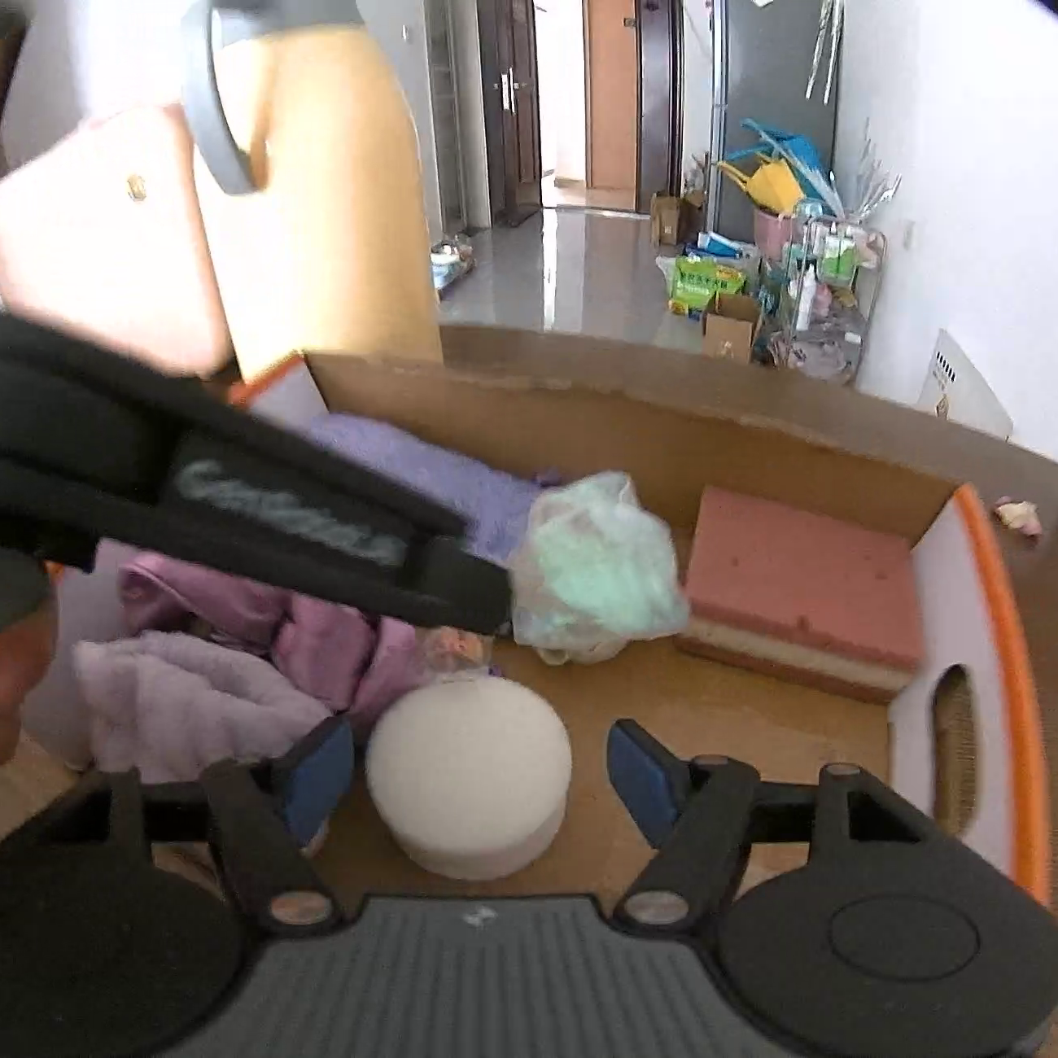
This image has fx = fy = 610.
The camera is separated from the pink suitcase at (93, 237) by 34.7 centimetres.
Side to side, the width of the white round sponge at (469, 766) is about 5.8 centimetres.
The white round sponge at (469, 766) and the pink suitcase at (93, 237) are 48.3 centimetres apart.
